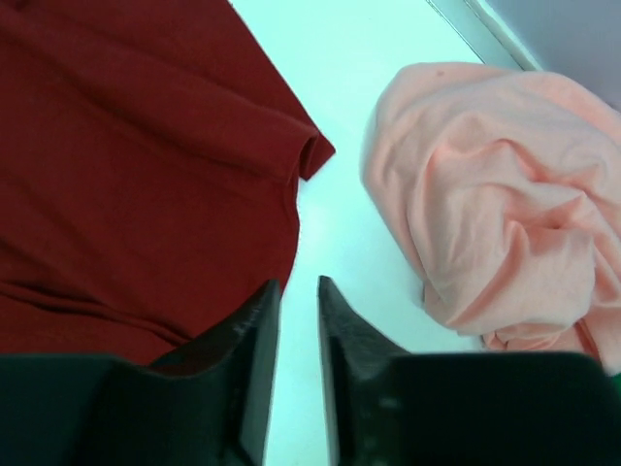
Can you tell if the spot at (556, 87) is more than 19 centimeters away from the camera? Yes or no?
Yes.
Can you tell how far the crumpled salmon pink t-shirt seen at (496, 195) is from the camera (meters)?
0.229 meters.
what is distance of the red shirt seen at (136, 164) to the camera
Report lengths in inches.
9.1 inches.
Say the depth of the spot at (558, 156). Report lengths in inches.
9.3 inches.
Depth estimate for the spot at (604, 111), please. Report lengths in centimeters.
27.0 centimeters.
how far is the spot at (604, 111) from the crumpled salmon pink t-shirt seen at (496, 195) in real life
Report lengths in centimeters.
12.4 centimeters.
